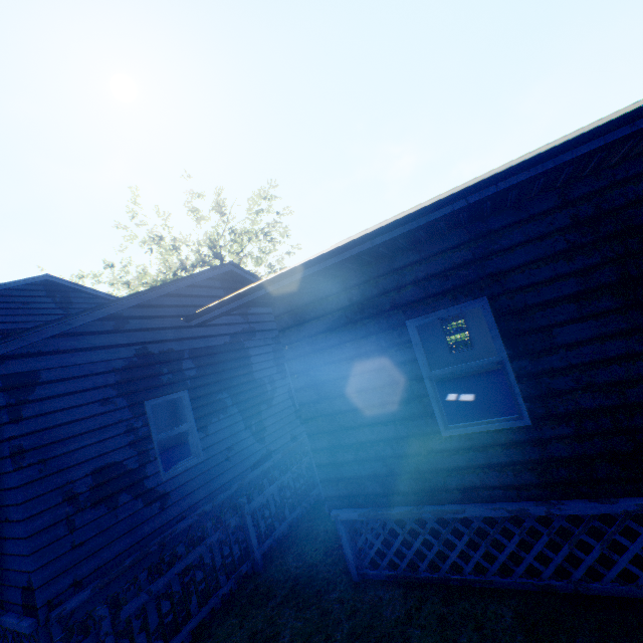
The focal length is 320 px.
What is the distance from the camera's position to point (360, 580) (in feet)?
16.2

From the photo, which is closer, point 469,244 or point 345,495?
point 469,244

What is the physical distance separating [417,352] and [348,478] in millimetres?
2254

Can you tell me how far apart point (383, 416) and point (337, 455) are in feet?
3.39

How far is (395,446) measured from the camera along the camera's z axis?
455 centimetres

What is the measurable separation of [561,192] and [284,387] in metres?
8.74

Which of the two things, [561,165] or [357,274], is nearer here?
[561,165]

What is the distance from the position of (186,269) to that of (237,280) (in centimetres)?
2564

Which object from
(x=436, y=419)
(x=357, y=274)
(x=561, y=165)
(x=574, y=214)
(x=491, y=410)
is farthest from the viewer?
(x=491, y=410)

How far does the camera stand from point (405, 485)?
4.51m

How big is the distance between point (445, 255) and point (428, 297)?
1.90 feet

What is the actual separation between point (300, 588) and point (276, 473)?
2261 mm

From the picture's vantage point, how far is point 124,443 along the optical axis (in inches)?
234

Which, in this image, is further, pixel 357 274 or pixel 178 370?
pixel 178 370

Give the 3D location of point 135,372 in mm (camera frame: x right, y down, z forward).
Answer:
(-3770, 1026, 6504)

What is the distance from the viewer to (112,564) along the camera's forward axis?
5.24m

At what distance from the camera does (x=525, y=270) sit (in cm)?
375

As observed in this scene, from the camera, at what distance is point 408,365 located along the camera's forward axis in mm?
4426

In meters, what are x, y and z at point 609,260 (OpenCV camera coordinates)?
(3.05, -0.64, 3.41)

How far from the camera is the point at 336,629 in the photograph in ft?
13.7

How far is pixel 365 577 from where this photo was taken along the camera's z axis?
16.2 ft

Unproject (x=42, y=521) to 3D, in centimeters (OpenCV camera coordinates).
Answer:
(-407, 293, 470)

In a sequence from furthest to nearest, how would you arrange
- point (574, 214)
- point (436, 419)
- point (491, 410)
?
point (491, 410) → point (436, 419) → point (574, 214)
